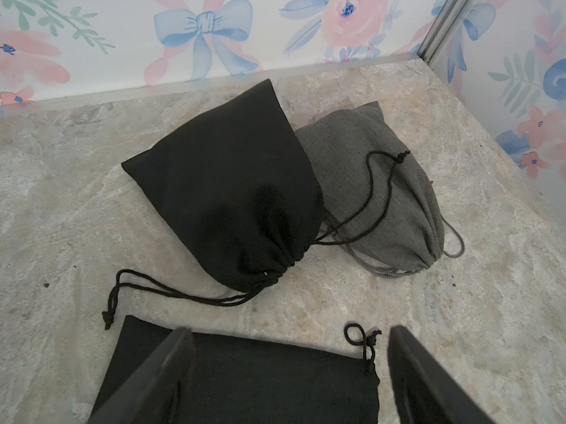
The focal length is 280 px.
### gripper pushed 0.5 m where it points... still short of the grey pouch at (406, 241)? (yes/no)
No

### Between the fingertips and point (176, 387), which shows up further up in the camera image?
In the camera image, the fingertips appear further up.

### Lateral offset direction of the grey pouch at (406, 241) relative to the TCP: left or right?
Right, as far as I can tell.

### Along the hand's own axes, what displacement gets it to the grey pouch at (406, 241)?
It's 0.129 m to the right, 0.118 m down and 0.192 m forward.

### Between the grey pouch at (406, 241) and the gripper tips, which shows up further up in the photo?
In the photo, the grey pouch at (406, 241) appears further up.

